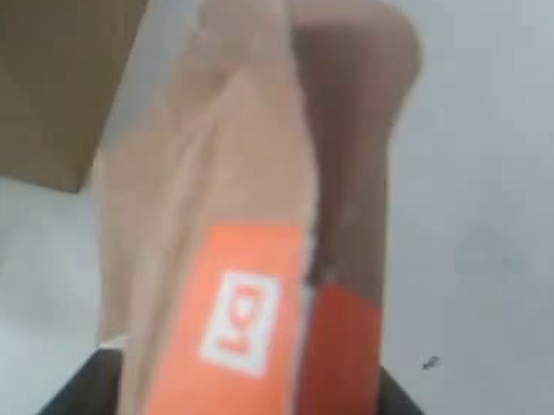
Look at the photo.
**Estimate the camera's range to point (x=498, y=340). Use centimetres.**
I'd say 28.9 cm.

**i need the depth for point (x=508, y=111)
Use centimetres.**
Its depth is about 32.3 cm.

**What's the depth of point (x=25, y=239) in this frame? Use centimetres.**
Around 29.4 cm.

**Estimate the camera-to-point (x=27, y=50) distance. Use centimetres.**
Close to 20.4 cm.

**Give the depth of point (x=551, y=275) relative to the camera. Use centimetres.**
It's 29.9 cm away.

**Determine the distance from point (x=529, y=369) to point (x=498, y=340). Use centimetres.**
Roughly 1.5 cm in a straight line.

